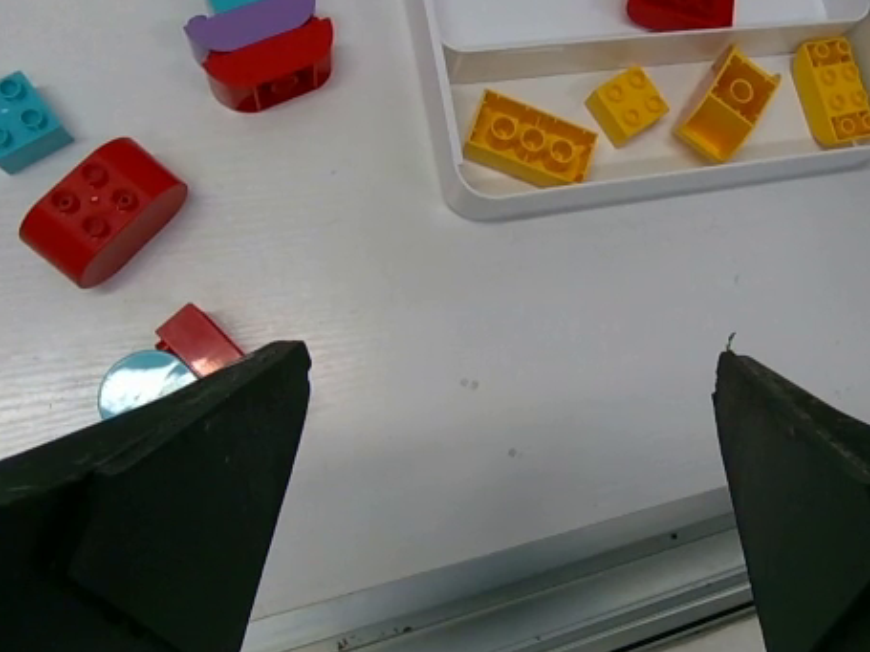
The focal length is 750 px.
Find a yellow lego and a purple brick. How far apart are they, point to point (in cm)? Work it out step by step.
Yellow lego: pixel (519, 140), depth ≈ 38.6 cm
Purple brick: pixel (220, 33), depth ≈ 34.3 cm
Offset across the image ≈ 14.2 cm
Depth offset = 38.6 - 34.3 = 4.3 cm
Total distance = sqrt(offset across the image^2 + depth offset^2) = sqrt(14.2^2 + 4.3^2) = 14.8 cm
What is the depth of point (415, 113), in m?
0.394
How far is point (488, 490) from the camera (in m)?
0.372
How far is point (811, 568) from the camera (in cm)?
9.6
